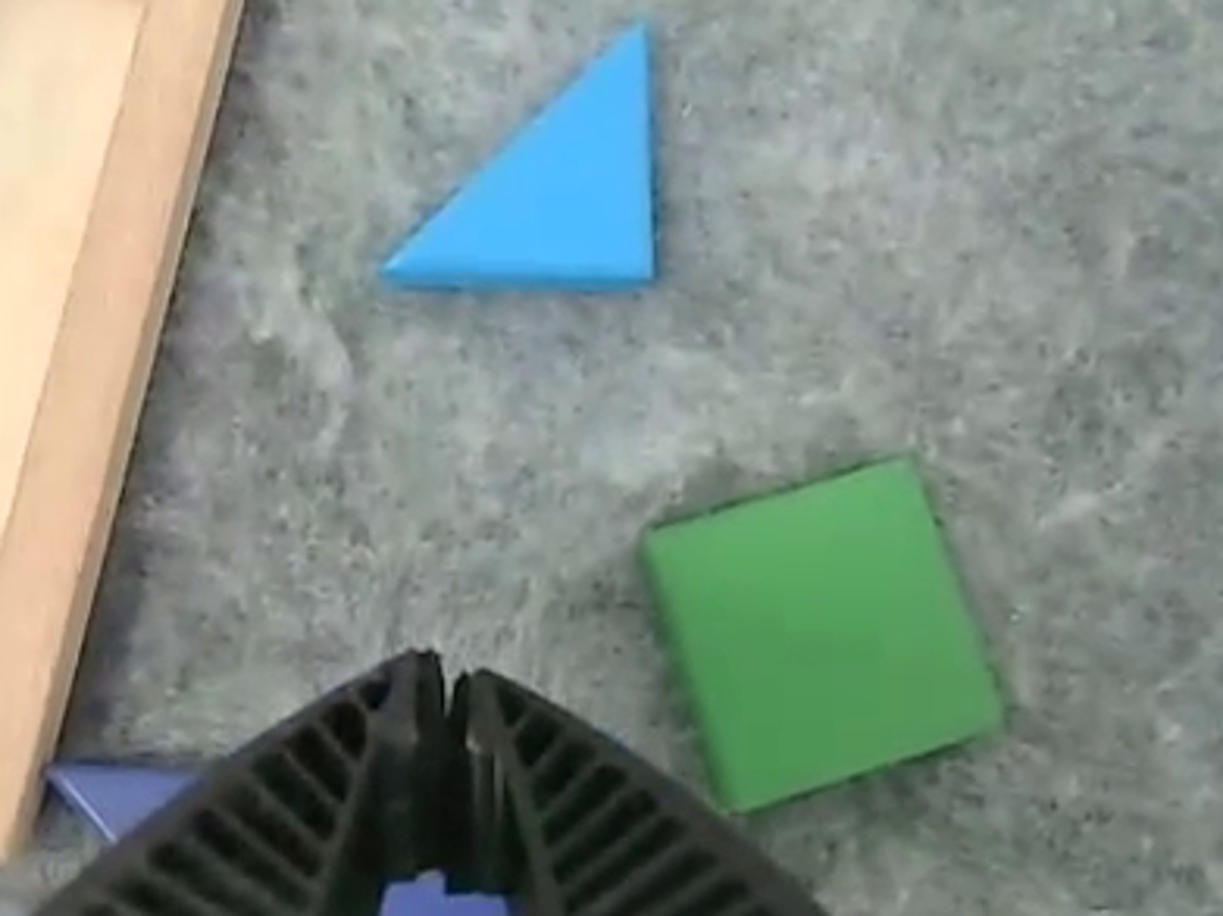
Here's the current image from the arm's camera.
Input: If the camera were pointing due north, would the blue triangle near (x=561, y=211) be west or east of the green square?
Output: West
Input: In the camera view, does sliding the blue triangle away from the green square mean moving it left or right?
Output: Left
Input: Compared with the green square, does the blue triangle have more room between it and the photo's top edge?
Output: No
